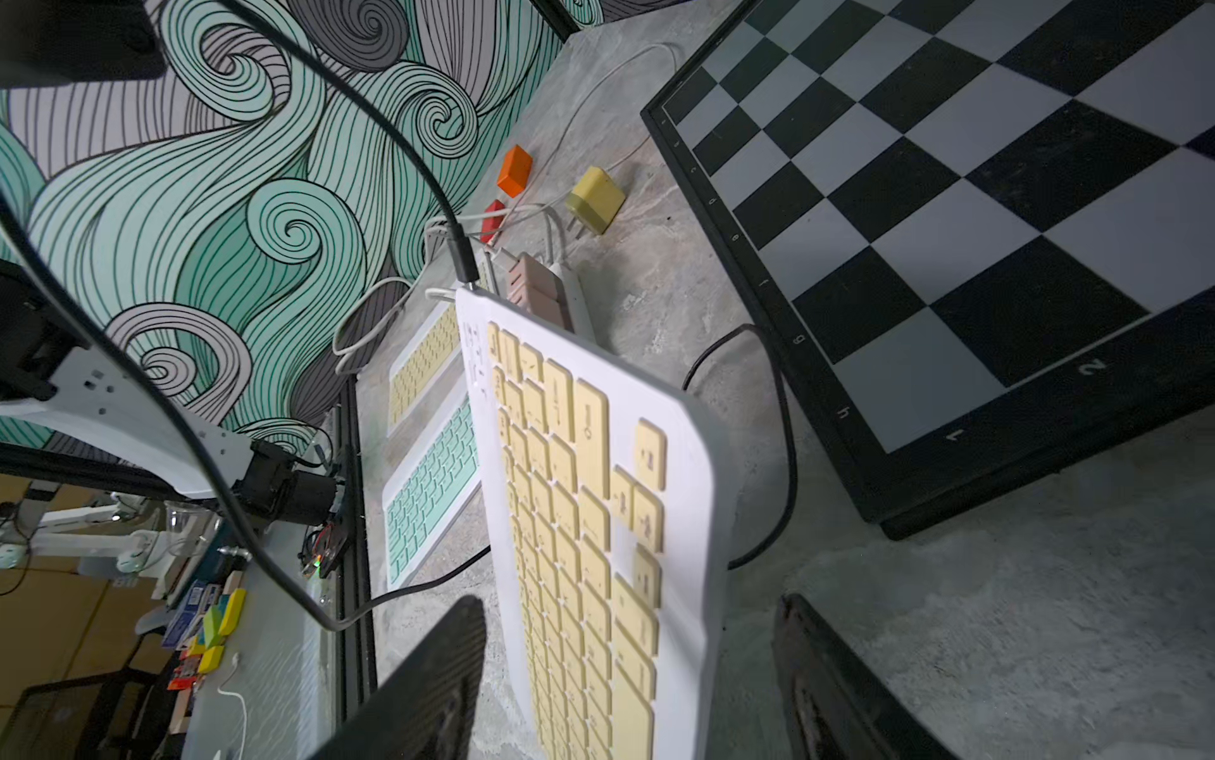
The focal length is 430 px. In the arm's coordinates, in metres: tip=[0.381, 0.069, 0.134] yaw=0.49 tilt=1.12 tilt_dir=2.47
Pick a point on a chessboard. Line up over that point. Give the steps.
Chessboard: at (943, 170)
Going straight down, the gripper lands at: (632, 619)
Gap right in the picture ≈ 0.098 m
Gap up in the picture ≈ 0.160 m
Picture right, in the arm's axes = (cos(yaw), sin(yaw)) = (cos(0.49), sin(0.49)) = (0.882, 0.471)
Picture up, in the arm's axes = (-sin(yaw), cos(yaw)) = (-0.471, 0.882)
Move = gap right × picture right + gap up × picture up = 0.098 × (0.882, 0.471) + 0.160 × (-0.471, 0.882) = (0.011, 0.187) m
Target = tip + move = (0.381, 0.069) + (0.011, 0.187) = (0.392, 0.256) m
Distance to move = √(0.011² + 0.187²) = 0.187 m
Already lined up (within 0.02 m)? 0.187 ≥ 0.02, so no
